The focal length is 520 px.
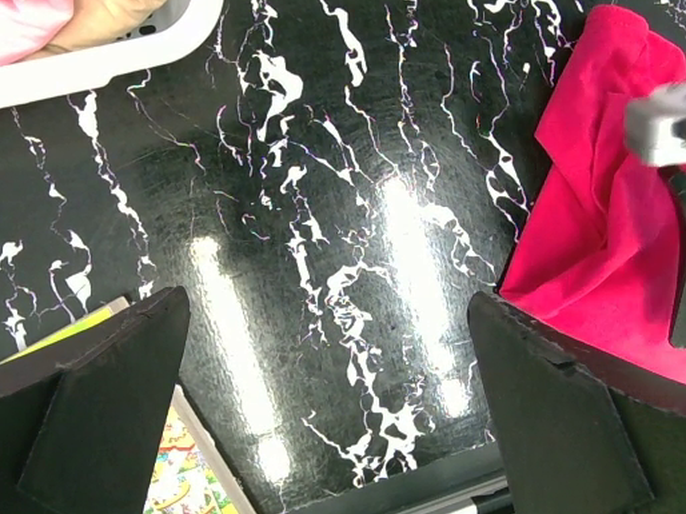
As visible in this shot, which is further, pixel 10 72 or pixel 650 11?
pixel 650 11

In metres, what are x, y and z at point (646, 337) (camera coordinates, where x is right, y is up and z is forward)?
(0.212, -0.056, 0.365)

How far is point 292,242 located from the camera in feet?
1.164

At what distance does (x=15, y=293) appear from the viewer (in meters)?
0.333

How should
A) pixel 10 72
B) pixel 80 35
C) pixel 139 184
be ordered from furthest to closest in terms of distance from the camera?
1. pixel 139 184
2. pixel 80 35
3. pixel 10 72

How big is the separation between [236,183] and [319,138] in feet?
0.208

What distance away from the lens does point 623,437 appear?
0.074 meters

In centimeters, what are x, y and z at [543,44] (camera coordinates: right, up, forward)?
(14.3, 15.1, 36.4)

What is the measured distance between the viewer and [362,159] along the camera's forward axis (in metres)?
0.355

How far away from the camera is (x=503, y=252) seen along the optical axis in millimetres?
377

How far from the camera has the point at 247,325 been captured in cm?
35.6

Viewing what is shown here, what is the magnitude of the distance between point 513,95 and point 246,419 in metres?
0.295

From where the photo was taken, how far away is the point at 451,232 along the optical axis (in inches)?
14.56

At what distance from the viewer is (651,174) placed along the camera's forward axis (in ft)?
1.175

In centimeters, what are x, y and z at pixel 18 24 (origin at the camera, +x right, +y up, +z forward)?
(-17.3, 12.4, 26.7)

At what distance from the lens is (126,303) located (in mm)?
342

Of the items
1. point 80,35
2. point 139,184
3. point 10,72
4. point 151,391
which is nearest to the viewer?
point 151,391

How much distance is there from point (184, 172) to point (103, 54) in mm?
118

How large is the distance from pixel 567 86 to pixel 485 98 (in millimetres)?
56

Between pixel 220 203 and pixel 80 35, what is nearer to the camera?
pixel 80 35

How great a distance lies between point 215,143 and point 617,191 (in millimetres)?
277

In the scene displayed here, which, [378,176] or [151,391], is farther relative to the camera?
[378,176]

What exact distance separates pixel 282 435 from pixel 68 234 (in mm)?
198
